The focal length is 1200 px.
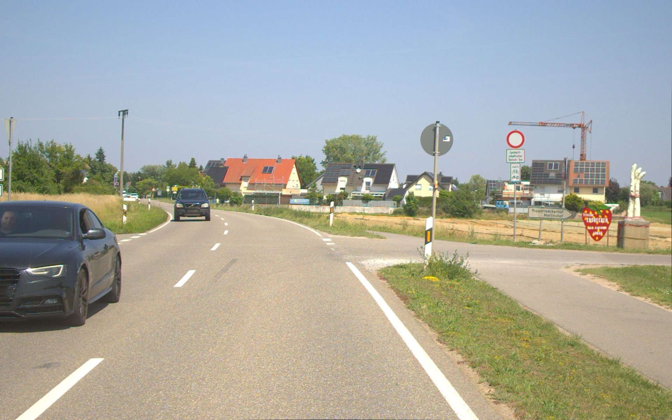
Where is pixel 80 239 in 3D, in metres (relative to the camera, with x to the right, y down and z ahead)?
(-3.11, 0.41, 14.73)

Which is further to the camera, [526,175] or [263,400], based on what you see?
[526,175]

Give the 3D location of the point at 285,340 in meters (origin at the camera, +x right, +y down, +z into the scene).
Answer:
(-0.49, 1.36, 12.26)

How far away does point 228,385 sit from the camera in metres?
9.34

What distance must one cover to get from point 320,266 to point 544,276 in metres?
4.53

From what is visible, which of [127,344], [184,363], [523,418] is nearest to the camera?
[523,418]

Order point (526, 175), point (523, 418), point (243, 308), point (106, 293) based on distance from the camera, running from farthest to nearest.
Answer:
point (526, 175)
point (243, 308)
point (106, 293)
point (523, 418)

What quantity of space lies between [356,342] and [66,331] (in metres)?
3.20

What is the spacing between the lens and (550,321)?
1549 cm

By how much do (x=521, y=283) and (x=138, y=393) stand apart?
13964mm

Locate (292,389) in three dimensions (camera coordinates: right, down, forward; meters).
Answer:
(-0.32, 1.40, 9.18)

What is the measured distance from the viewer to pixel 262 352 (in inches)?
444

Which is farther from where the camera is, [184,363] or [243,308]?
[243,308]

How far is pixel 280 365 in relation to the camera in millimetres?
10426

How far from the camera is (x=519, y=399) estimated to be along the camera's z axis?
341 inches

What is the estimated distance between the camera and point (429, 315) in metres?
14.5

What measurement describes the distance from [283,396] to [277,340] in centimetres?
328

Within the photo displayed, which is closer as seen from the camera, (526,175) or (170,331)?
(170,331)

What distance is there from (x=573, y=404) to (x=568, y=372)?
2.01 meters

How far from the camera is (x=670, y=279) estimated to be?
24.8 m

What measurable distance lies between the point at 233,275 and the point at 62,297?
7.52 m

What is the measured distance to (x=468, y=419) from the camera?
8.05 m

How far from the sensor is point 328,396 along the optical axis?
8.89 meters
